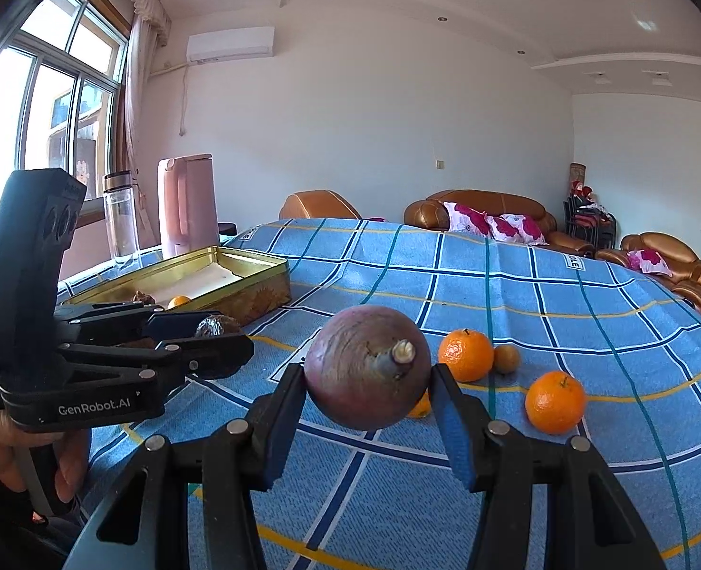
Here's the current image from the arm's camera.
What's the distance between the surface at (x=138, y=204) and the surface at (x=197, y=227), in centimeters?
205.0 cm
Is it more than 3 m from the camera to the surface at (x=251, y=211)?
No
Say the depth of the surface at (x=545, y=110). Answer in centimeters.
281.0 cm
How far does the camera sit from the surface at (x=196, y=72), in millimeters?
1835 mm
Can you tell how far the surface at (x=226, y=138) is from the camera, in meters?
2.178 m
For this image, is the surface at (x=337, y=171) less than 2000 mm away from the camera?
No
